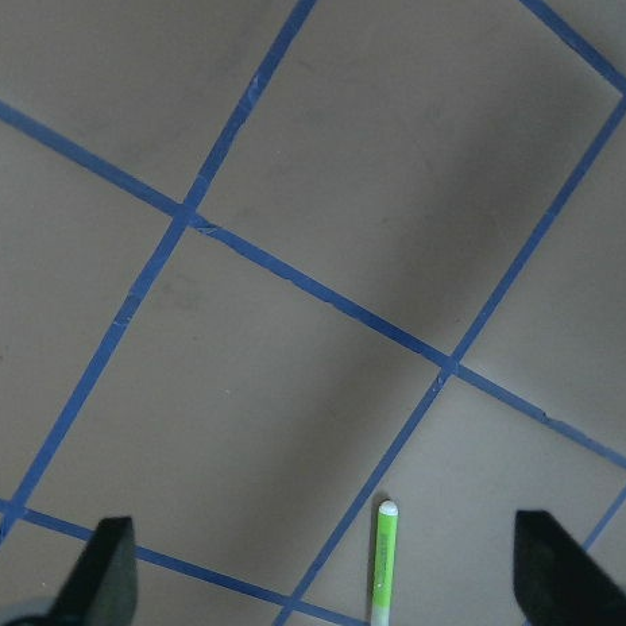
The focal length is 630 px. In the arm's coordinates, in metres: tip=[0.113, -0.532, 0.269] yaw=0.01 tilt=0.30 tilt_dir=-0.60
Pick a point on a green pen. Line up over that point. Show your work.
Green pen: pixel (386, 521)
Going straight down, the gripper lands at: (189, 279)
Offset right in the image ≈ 0.145 m
Offset up in the image ≈ -0.210 m
Image right, in the arm's axes = (cos(yaw), sin(yaw)) = (cos(0.01), sin(0.01)) = (1.000, 0.010)
Image up, in the arm's axes = (-sin(yaw), cos(yaw)) = (-0.010, 1.000)
Move = offset right × image right + offset up × image up = 0.145 × (1.000, 0.010) + (-0.210) × (-0.010, 1.000) = (0.147, -0.209) m
New position = tip + move = (0.113, -0.532) + (0.147, -0.209) = (0.260, -0.741) m
Distance to move = √(0.147² + (-0.209)²) = 0.256 m
Lined up to begin with (within 0.02 m)? 0.256 ≥ 0.02, so no
